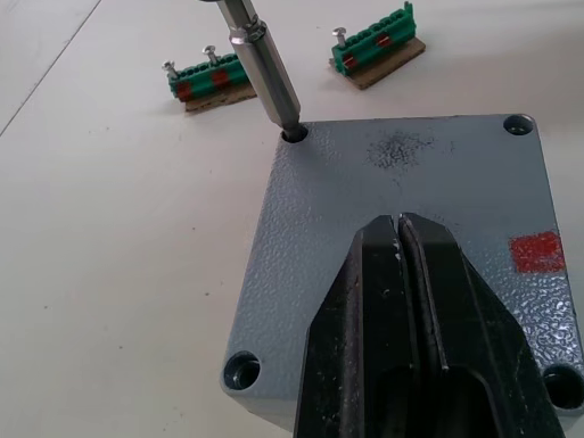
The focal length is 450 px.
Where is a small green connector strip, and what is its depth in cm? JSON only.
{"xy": [377, 41], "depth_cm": 22.0}
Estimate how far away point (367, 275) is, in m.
0.074
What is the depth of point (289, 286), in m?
0.099
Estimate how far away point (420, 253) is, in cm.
8.2
